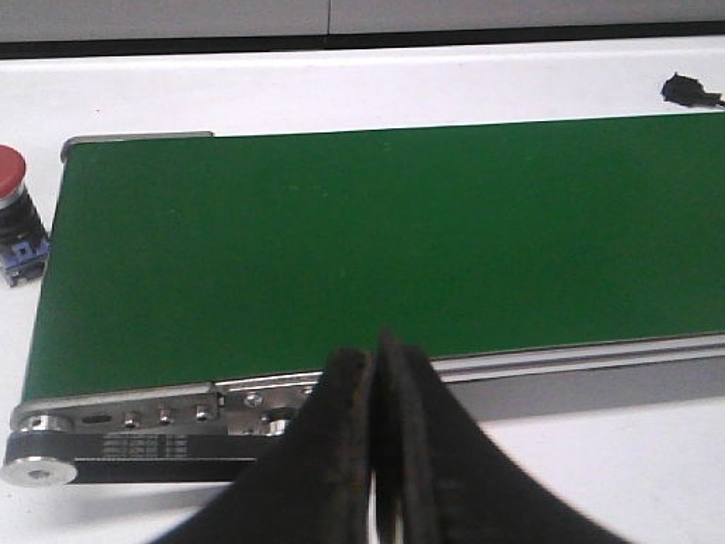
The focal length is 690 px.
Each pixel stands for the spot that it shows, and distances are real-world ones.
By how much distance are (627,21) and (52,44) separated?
46.2 centimetres

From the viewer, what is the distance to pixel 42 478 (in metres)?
0.282

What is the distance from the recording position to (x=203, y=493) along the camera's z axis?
33.7 centimetres

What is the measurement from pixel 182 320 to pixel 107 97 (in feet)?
0.840

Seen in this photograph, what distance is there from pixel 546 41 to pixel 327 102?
0.203m

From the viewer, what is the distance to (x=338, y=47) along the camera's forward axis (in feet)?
1.814

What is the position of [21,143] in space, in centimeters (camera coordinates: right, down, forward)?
(-22.8, -8.7, 46.6)

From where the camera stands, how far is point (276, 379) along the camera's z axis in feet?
0.983

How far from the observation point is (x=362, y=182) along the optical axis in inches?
14.59

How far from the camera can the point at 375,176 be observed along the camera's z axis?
0.373 meters

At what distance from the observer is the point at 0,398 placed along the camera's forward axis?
14.20 inches

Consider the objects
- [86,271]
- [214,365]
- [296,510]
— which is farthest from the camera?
[86,271]

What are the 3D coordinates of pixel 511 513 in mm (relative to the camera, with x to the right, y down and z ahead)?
(14, 23, 69)

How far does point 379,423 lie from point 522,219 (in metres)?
0.270

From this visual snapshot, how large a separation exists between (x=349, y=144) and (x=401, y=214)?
0.058 meters

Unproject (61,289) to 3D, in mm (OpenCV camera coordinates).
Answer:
(-138, 8, 321)

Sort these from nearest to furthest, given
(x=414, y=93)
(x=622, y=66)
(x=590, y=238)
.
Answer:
(x=590, y=238) < (x=414, y=93) < (x=622, y=66)

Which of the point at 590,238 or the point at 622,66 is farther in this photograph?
the point at 622,66

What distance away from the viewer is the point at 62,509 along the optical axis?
33.1 centimetres

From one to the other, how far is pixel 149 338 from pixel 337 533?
0.850 feet

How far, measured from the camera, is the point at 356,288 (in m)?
0.330

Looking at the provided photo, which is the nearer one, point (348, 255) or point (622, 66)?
point (348, 255)

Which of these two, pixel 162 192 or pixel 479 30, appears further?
pixel 479 30
